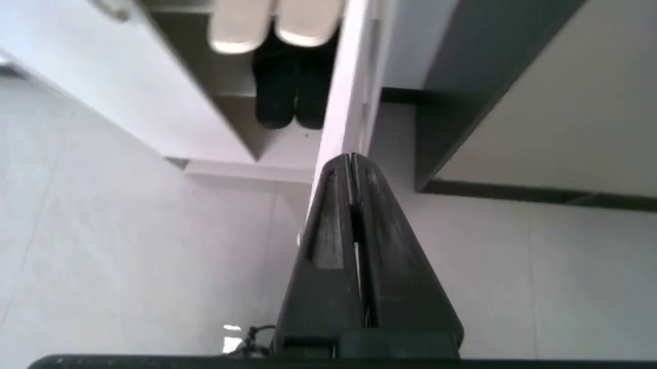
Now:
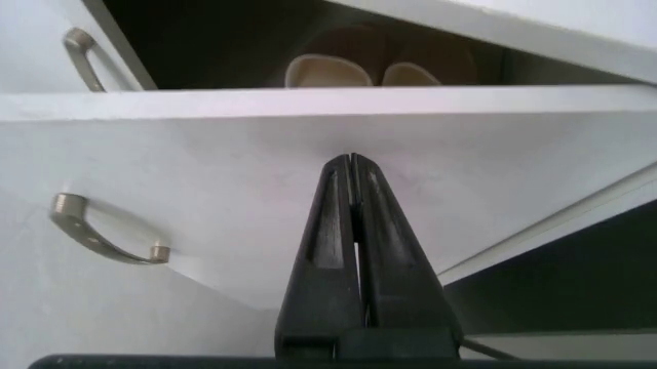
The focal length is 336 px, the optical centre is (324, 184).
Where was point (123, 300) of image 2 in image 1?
[152, 230]
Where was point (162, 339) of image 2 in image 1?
[193, 252]
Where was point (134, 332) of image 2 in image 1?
[169, 252]
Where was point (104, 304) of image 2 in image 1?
[137, 237]
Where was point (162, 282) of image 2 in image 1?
[179, 209]
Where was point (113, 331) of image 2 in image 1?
[151, 255]
